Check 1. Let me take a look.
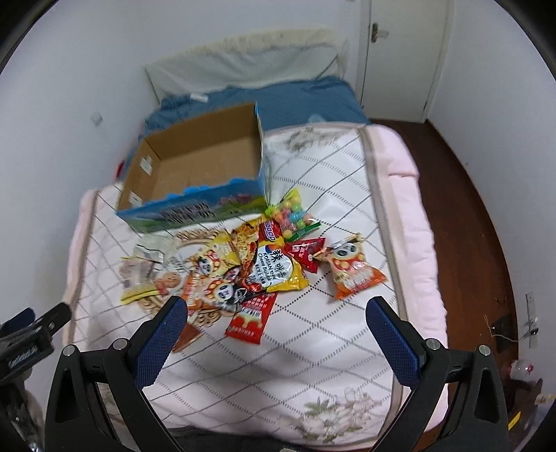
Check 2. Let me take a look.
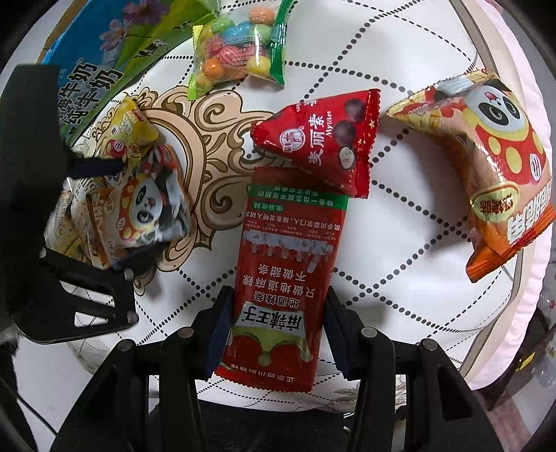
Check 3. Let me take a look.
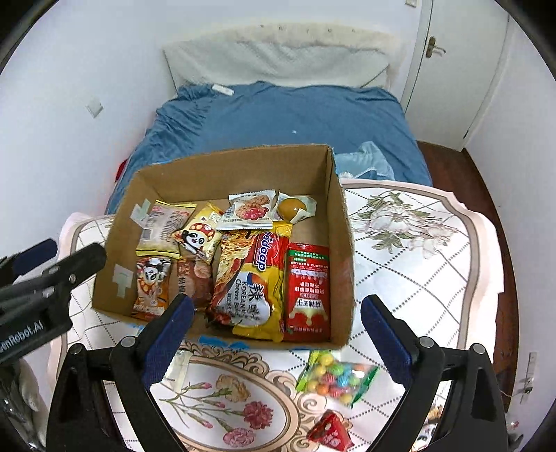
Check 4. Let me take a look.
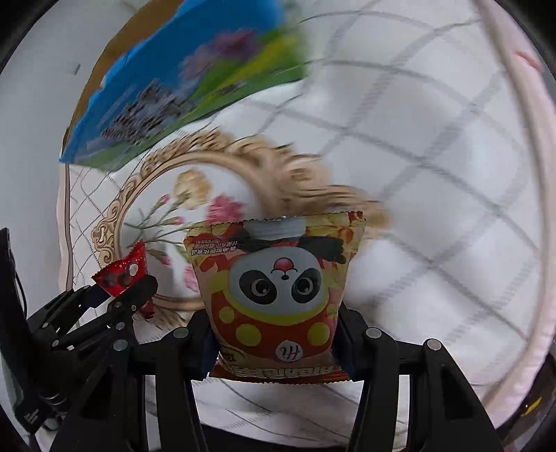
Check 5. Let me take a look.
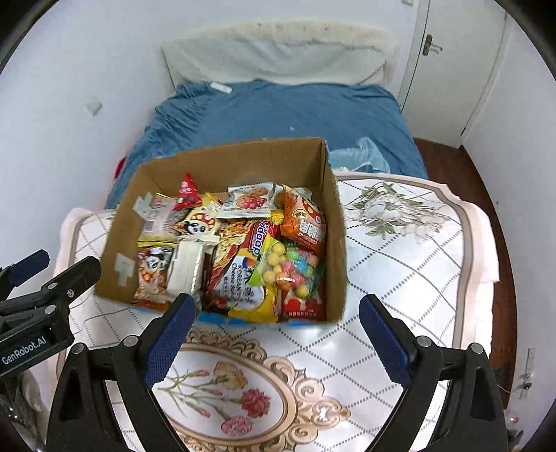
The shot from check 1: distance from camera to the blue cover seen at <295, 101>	1.13 m
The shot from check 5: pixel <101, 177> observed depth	0.74 m
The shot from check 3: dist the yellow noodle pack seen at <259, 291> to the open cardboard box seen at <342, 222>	0.13 m
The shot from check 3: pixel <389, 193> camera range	0.33 m
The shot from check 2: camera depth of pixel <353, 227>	0.11 m
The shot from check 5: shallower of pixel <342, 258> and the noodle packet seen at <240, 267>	pixel <342, 258>
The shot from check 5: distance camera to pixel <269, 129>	0.93 m
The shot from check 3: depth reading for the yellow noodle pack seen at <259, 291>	0.26 m
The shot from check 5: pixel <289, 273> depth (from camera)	0.26 m
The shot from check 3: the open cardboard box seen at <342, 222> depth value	0.23 m
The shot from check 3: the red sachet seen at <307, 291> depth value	0.27 m
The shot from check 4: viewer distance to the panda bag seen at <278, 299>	0.08 m
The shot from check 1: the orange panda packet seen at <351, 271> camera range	0.30 m
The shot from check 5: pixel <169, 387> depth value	0.24 m
